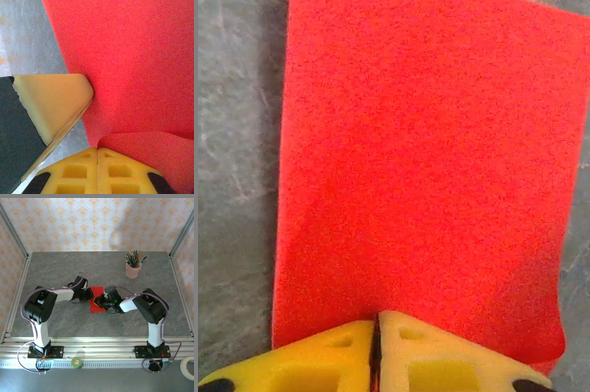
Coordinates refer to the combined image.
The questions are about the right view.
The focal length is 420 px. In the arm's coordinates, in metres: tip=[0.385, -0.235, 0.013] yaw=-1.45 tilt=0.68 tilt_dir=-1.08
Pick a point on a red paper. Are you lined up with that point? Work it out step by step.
Red paper: pixel (426, 136)
Spot straight below the gripper: (372, 335)
Gap right in the image ≈ 0.013 m
Gap up in the image ≈ 0.044 m
Image right, in the arm's axes = (cos(yaw), sin(yaw)) = (cos(-1.45), sin(-1.45)) = (0.121, -0.993)
Image up, in the arm's axes = (-sin(yaw), cos(yaw)) = (0.993, 0.121)
Move = gap right × image right + gap up × image up = 0.013 × (0.121, -0.993) + 0.044 × (0.993, 0.121) = (0.045, -0.008) m
Goal = tip + move = (0.385, -0.235) + (0.045, -0.008) = (0.430, -0.243) m
Distance to move = √(0.045² + (-0.008)²) = 0.046 m
Lined up (within 0.02 m)? 0.046 ≥ 0.02, so no
